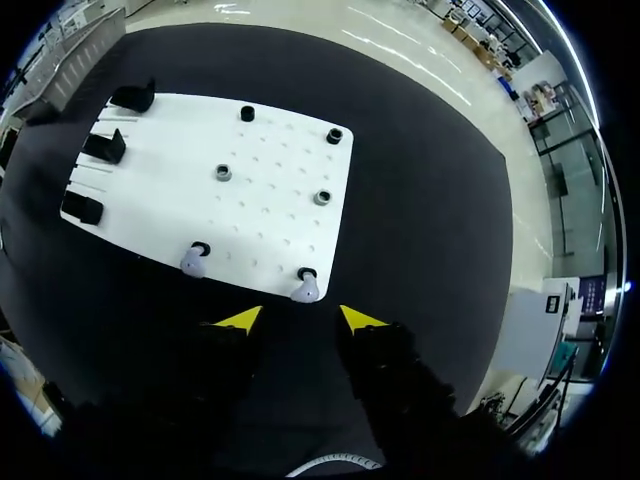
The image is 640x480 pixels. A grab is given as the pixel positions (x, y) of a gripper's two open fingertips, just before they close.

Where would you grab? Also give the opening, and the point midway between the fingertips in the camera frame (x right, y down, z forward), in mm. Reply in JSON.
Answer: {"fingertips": [[180, 257], [226, 259]], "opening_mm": 36, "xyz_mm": [-76, 18, 139]}

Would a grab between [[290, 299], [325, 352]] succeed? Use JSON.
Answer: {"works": false, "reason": "finger_hits_object"}

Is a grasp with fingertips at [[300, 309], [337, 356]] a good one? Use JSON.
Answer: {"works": false, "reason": "finger_hits_object"}

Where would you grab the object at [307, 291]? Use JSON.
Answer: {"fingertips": [[278, 272], [323, 292]]}

